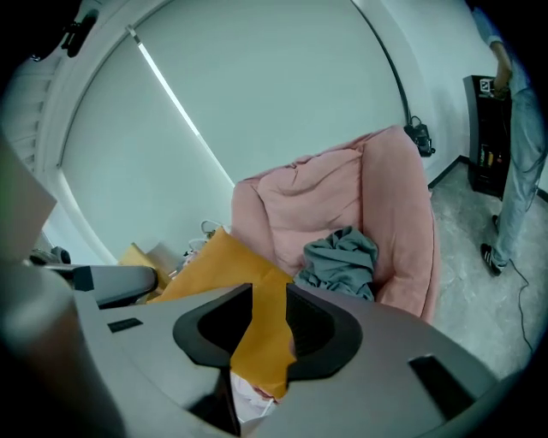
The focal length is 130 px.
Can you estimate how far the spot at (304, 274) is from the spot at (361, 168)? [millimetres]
About 343 millimetres apart.
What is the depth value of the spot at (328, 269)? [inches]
11.1 inches or so.
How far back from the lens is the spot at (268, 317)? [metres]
0.303 metres or so.
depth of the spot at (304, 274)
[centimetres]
Maybe 37.9 centimetres.
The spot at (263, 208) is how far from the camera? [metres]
About 0.525 metres from the camera.
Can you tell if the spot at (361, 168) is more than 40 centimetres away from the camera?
No
